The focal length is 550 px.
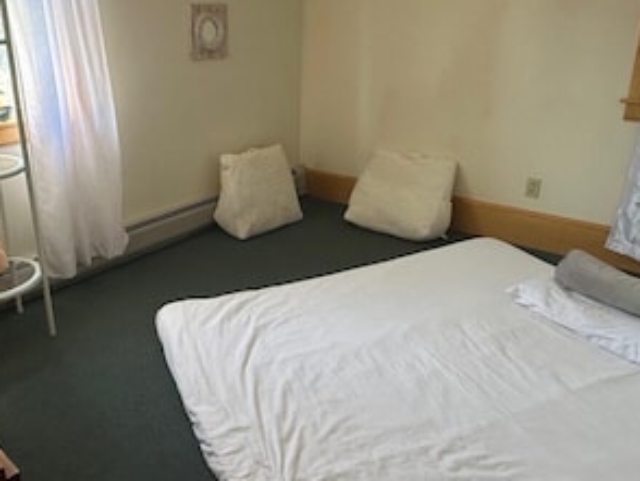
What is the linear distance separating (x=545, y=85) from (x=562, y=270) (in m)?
1.23

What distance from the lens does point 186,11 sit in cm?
291

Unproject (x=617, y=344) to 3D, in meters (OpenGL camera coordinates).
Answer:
(0.94, -0.33, -2.02)

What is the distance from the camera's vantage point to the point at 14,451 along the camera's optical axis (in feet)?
5.39

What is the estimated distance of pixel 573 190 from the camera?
10.4 ft

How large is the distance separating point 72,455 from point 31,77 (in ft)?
5.09

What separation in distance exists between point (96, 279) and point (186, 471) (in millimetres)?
1372

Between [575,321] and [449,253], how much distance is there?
0.67m

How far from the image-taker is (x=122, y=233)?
108 inches

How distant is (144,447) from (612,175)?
2583mm

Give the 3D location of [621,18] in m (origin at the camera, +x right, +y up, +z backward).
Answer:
(1.38, 1.07, -2.81)

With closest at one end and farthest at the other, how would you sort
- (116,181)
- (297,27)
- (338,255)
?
(116,181)
(338,255)
(297,27)

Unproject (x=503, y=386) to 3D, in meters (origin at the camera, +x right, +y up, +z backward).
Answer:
(0.53, -0.43, -1.82)

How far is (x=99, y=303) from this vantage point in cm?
249

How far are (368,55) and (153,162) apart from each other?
5.11ft

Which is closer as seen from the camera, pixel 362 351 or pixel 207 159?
pixel 362 351

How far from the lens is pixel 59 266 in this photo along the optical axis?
8.22ft

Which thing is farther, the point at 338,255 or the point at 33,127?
the point at 338,255

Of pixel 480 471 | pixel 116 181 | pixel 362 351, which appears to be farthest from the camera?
pixel 116 181

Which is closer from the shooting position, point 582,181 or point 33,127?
point 33,127

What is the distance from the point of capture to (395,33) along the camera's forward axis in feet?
11.3

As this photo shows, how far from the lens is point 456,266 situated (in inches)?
101

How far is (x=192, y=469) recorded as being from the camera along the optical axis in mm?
1667
